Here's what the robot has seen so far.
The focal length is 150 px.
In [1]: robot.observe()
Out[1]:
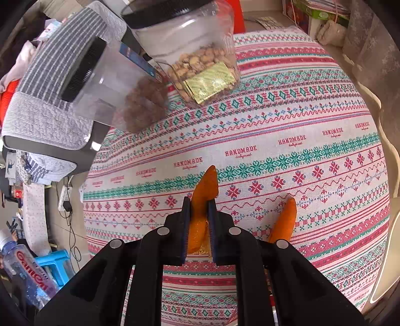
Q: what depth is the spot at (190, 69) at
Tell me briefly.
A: About 15.4 cm.
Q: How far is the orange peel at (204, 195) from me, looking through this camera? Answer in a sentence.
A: That's 11.0 cm.
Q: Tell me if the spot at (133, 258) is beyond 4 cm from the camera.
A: yes
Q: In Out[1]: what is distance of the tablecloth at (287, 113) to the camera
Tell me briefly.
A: 17.6 cm from the camera.
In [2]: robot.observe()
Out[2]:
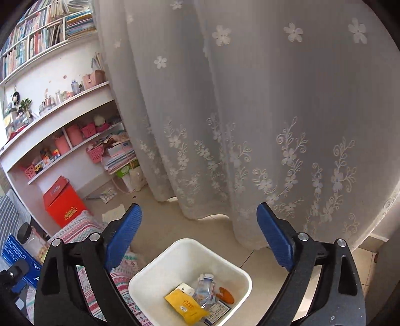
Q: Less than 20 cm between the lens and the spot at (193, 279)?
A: no
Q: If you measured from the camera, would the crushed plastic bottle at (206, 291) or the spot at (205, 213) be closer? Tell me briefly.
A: Going with the crushed plastic bottle at (206, 291).
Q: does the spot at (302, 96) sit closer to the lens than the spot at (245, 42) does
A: no
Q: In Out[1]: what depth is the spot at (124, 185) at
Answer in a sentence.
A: It's roughly 24.1 cm from the lens.
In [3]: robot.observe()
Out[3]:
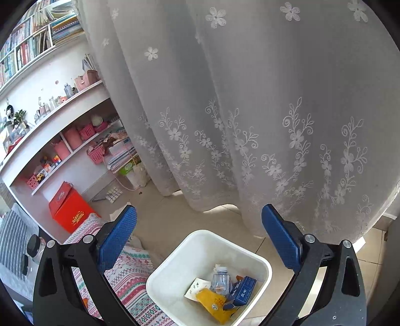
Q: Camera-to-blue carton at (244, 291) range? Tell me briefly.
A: Estimated at 31.1 cm.
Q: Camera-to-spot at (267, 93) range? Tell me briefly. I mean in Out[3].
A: Roughly 21.8 cm from the viewpoint.
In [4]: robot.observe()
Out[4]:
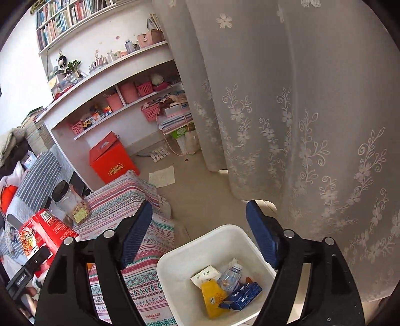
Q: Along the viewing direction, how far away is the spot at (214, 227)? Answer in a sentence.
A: It's roughly 62.4 cm from the lens.
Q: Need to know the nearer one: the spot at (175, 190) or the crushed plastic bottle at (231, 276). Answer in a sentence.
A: The crushed plastic bottle at (231, 276) is closest.
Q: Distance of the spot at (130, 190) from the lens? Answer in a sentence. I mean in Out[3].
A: I'd estimate 103.5 cm.
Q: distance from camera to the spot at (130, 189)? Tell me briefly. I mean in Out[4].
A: 53.8 cm.
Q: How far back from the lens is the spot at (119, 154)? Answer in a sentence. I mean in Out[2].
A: I'd say 88.2 cm.
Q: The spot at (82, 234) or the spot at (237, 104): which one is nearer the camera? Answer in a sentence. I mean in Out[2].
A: I'd say the spot at (237, 104).
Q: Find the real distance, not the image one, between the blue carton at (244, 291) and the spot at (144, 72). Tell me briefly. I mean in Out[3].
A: Roughly 67.3 cm.
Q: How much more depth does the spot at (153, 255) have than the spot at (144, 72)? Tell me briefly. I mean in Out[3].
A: 14.6 cm more distance.
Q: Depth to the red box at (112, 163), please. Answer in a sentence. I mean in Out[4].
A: That's 90.3 cm.
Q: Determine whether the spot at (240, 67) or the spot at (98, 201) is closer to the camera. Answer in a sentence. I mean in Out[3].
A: The spot at (240, 67) is the nearer one.
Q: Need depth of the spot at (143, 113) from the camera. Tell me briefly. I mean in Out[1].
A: Close to 21.2 cm.
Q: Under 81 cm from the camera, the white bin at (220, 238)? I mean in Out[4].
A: yes
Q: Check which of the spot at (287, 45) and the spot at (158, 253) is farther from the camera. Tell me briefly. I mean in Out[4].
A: Looks like the spot at (158, 253).
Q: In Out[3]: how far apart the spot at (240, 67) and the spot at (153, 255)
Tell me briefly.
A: Straight line: 63.0 cm.
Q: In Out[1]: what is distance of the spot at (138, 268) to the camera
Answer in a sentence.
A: The depth is 5.0 cm.
